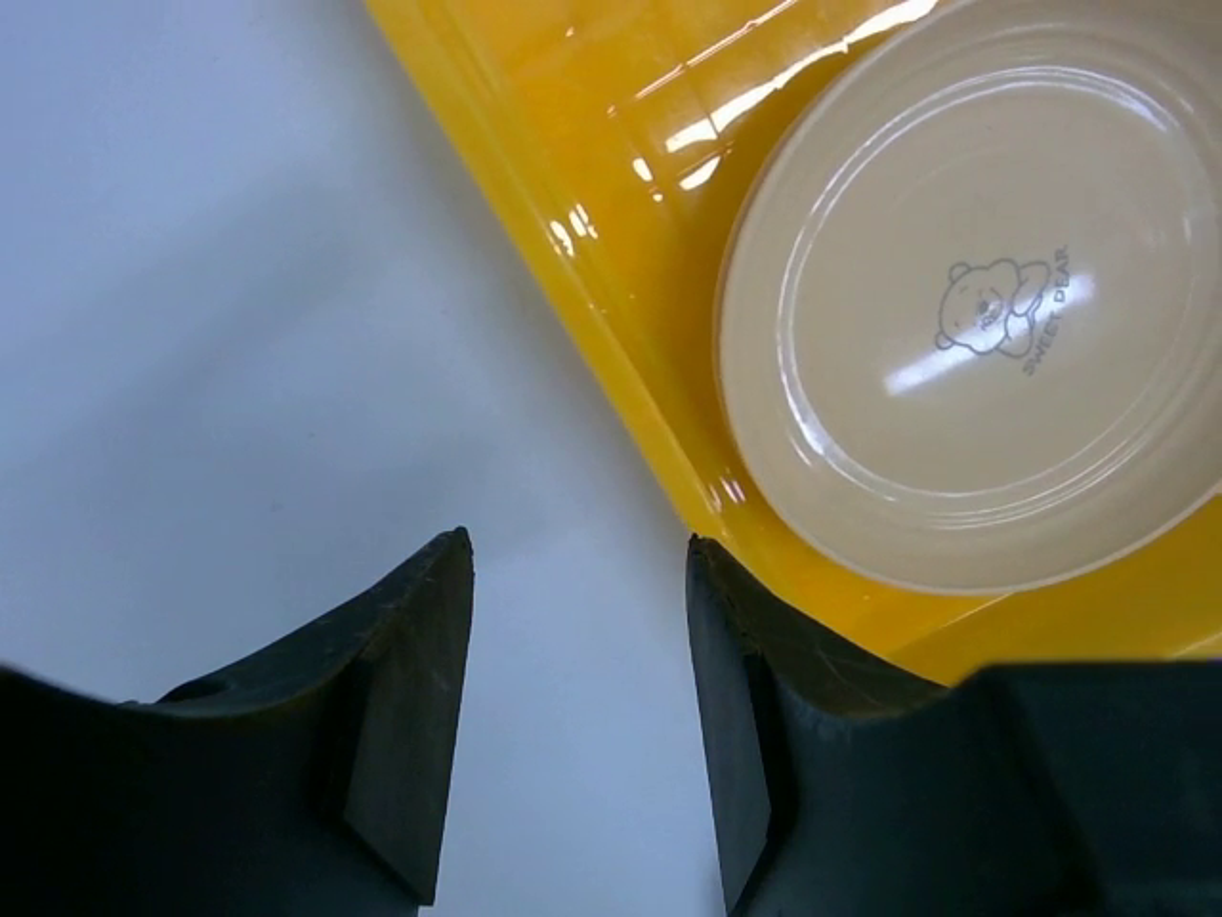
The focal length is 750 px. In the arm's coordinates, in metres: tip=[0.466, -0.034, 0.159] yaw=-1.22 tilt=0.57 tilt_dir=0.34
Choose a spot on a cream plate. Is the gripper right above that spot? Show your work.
Cream plate: at (974, 295)
Spot straight below the gripper: (595, 394)
Offset right in the picture ≈ 0.130 m
Offset up in the picture ≈ 0.039 m
Picture right, in the arm's axes = (cos(yaw), sin(yaw)) = (cos(-1.22), sin(-1.22)) = (0.344, -0.939)
Picture up, in the arm's axes = (-sin(yaw), cos(yaw)) = (0.939, 0.344)
Move = offset right · picture right + offset up · picture up = 0.130 · (0.344, -0.939) + 0.039 · (0.939, 0.344) = (0.081, -0.109) m
Goal = tip + move = (0.466, -0.034) + (0.081, -0.109) = (0.547, -0.143) m
Length of the move = √(0.081² + (-0.109)²) = 0.136 m
Lined up (within 0.02 m)? 0.136 ≥ 0.02, so no
